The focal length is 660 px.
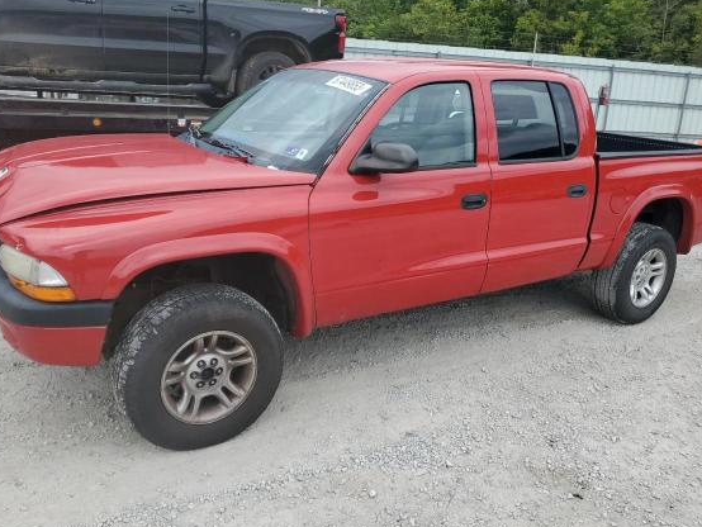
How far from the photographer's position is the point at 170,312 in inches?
113

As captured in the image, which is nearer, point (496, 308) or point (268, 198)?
point (268, 198)

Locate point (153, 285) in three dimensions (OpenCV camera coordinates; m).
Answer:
(-0.97, 0.11, 3.24)

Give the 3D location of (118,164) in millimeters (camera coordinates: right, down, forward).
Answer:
(-1129, -483, 3202)

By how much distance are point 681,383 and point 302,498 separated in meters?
2.53

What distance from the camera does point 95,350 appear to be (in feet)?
9.18

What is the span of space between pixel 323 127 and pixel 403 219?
636 mm

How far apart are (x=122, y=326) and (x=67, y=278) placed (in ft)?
2.28

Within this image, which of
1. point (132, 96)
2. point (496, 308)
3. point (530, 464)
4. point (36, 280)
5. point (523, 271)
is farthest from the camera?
point (132, 96)

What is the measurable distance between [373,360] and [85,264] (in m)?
1.98

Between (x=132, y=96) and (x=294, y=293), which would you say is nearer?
(x=294, y=293)

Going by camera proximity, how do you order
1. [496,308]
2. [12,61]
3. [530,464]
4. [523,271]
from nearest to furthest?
[530,464]
[523,271]
[496,308]
[12,61]

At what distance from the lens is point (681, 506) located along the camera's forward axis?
291 centimetres

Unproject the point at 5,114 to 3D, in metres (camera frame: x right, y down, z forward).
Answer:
(-3.65, -1.57, 6.97)

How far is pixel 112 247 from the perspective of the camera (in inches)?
105

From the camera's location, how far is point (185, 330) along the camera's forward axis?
9.45ft

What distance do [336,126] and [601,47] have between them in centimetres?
3249

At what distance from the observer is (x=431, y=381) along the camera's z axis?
12.7 feet

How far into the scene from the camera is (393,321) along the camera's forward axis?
4.68 m

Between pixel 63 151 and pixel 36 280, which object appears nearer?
pixel 36 280

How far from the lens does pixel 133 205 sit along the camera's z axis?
2796 millimetres

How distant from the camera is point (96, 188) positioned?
281cm

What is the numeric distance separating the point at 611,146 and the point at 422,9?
31228 mm
